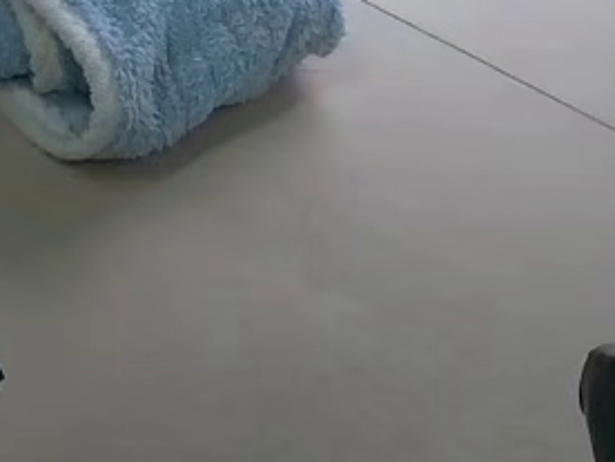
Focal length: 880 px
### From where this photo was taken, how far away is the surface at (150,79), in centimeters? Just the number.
24.4

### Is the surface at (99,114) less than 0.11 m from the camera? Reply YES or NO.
NO.

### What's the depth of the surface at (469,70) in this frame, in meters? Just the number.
0.322

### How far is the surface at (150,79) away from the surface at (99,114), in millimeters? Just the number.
18

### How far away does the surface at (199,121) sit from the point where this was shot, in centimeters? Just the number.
26.4

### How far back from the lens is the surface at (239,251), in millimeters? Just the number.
229

